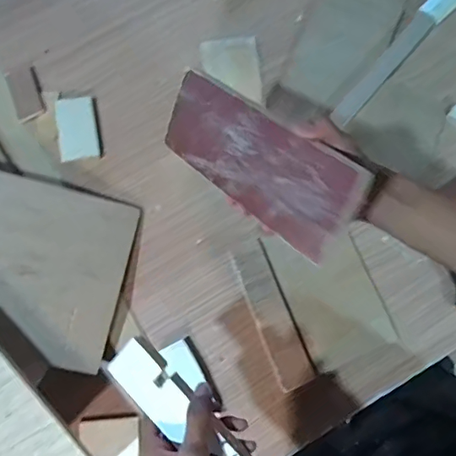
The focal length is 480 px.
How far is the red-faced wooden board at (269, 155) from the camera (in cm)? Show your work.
Edge pixels: (174, 104), (353, 219)
Physical span ≈ 20.9 cm
Span in pixels = √((353 − 174)² + (219 − 104)²) = 213 px
Distance = focal length × physical span ÷ span in pixels = 480 × 20.9 ÷ 213 = 47.1 cm
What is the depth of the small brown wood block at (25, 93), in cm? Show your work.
Edge pixels: (18, 67), (35, 117)
Physical span ≈ 8.2 cm
Span in pixels = √((35 − 18)² + (117 − 67)²) = 53 px
Distance = focal length × physical span ÷ span in pixels = 480 × 8.2 ÷ 53 = 74.3 cm
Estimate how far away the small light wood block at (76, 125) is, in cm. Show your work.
Edge pixels: (73, 97), (82, 159)
Physical span ≈ 9.3 cm
Span in pixels = √((82 − 73)² + (159 − 97)²) = 63 px
Distance = focal length × physical span ÷ span in pixels = 480 × 9.3 ÷ 63 = 70.9 cm
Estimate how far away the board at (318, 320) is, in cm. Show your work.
Edge pixels: (269, 235), (332, 371)
Physical span ≈ 20.8 cm
Span in pixels = √((332 − 269)² + (371 − 235)²) = 150 px
Distance = focal length × physical span ÷ span in pixels = 480 × 20.8 ÷ 150 = 66.6 cm
